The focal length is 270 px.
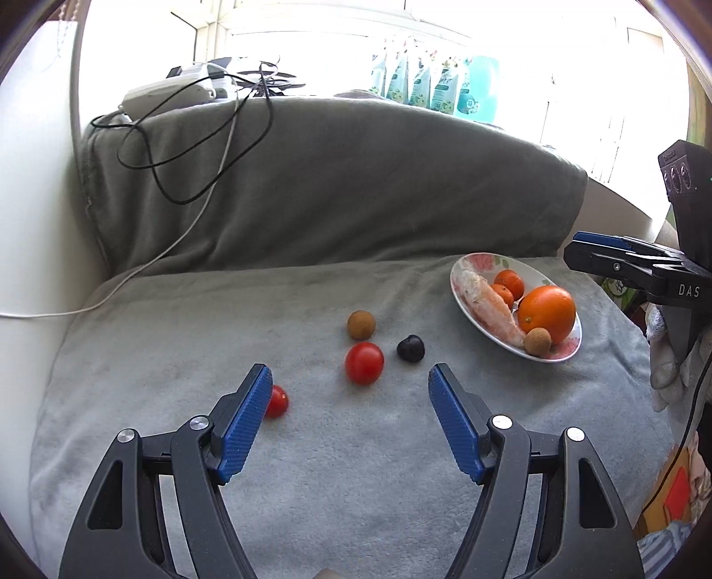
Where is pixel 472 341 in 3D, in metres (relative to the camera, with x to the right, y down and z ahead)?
(0.122, 0.046, 0.253)

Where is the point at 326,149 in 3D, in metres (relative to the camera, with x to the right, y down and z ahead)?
(-0.027, -0.162, 0.272)

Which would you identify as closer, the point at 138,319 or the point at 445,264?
the point at 138,319

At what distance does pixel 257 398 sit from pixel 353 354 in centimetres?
11.6

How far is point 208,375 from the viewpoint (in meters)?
0.197

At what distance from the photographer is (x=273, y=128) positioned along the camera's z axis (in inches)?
9.58

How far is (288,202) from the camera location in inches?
11.91

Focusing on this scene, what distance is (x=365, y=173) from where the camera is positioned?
0.300 m

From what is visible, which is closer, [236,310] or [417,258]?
[236,310]

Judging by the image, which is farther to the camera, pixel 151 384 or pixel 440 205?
pixel 440 205

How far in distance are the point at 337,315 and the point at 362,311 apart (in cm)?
3.0

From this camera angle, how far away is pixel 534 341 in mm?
203

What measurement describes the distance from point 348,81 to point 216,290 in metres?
0.676

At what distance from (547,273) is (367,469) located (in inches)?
16.37

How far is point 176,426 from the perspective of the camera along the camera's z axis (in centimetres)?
15.7

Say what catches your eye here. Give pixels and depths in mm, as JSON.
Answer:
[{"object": "flowered plate", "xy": [565, 352], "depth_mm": 212}, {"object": "large cherry tomato", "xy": [364, 363], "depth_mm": 201}, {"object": "dark plum", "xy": [410, 348], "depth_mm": 226}]

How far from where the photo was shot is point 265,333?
9.39 inches

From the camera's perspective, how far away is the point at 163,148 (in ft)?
0.707
